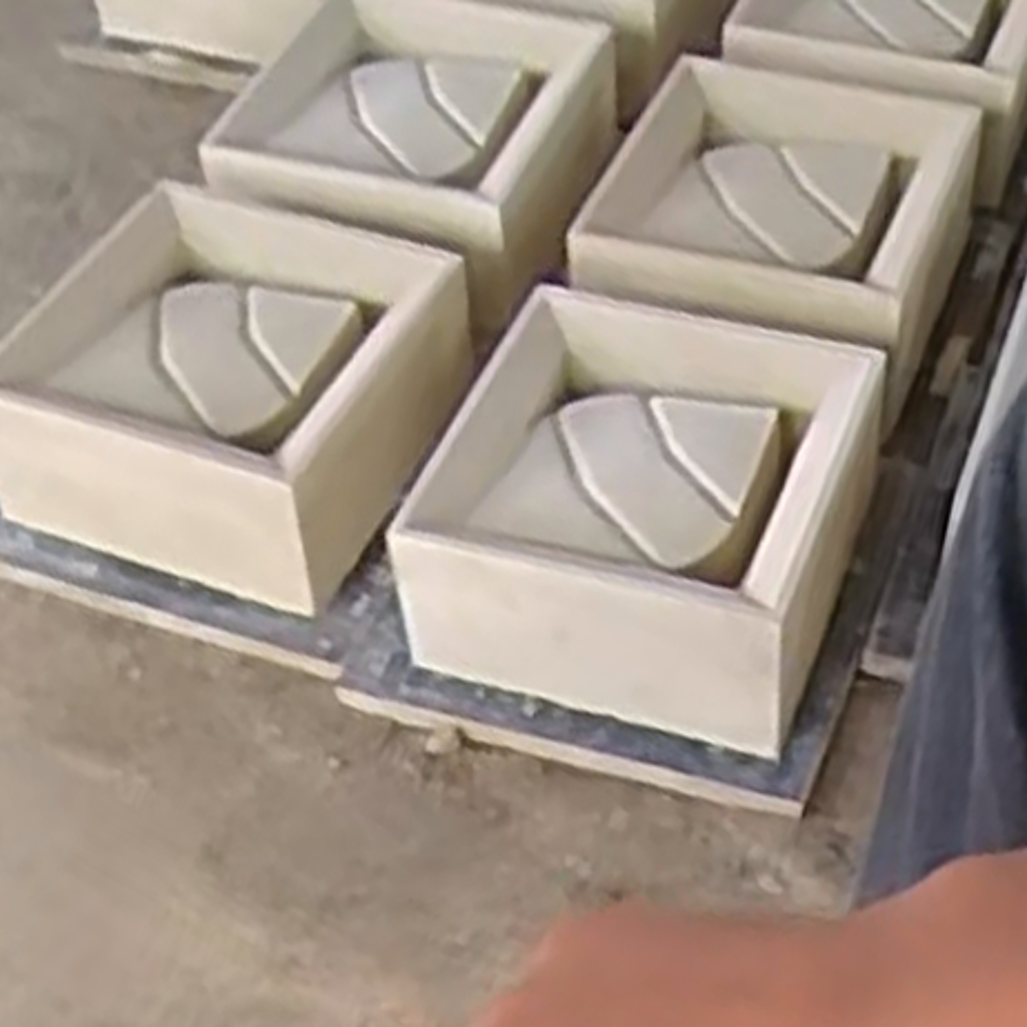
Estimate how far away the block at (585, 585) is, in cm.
93.2
